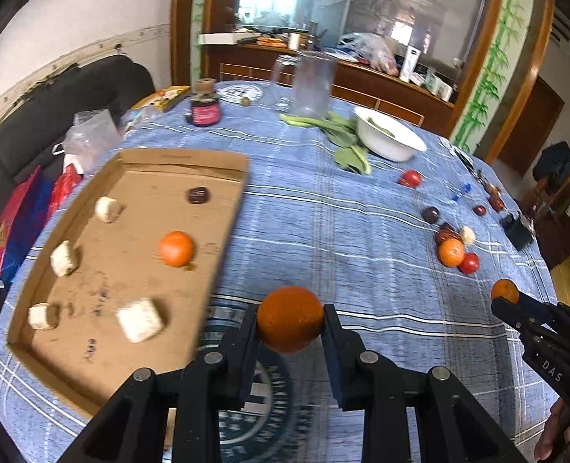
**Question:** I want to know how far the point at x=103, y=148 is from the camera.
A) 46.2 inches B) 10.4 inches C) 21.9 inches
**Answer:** C) 21.9 inches

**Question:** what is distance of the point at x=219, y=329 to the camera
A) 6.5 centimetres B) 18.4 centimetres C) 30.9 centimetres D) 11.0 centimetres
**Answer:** B) 18.4 centimetres

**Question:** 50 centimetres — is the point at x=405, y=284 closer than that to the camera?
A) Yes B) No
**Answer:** A) Yes

